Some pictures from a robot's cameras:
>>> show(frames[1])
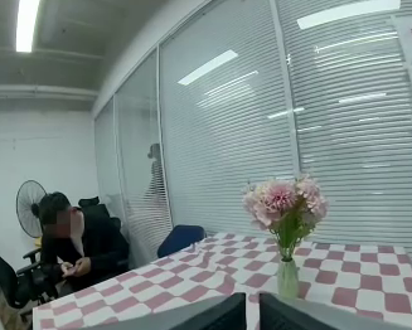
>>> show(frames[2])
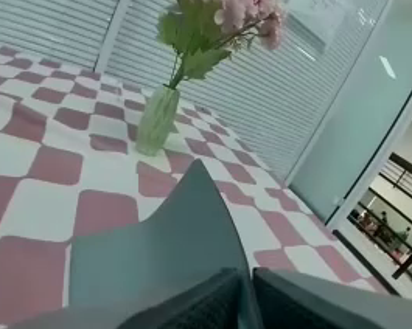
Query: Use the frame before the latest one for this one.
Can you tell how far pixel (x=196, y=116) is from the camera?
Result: about 134.2 cm
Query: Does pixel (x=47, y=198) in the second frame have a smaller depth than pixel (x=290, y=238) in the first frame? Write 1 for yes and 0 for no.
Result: 1
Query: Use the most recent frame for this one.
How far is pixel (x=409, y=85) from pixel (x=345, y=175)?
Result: about 96.5 cm
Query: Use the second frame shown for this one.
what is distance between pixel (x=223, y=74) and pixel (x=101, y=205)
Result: about 75.0 cm
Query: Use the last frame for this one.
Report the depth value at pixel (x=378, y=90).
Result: about 137.7 cm
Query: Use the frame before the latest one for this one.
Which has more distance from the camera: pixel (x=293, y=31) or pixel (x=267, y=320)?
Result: pixel (x=293, y=31)
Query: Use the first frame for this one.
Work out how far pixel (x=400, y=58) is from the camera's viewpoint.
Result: about 48.2 cm
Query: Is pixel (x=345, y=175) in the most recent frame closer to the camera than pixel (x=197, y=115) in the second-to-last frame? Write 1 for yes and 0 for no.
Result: 0
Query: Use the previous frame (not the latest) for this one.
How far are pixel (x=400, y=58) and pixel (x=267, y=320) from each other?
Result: about 98.5 cm
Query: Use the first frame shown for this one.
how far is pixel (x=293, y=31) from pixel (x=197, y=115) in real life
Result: about 77.5 cm
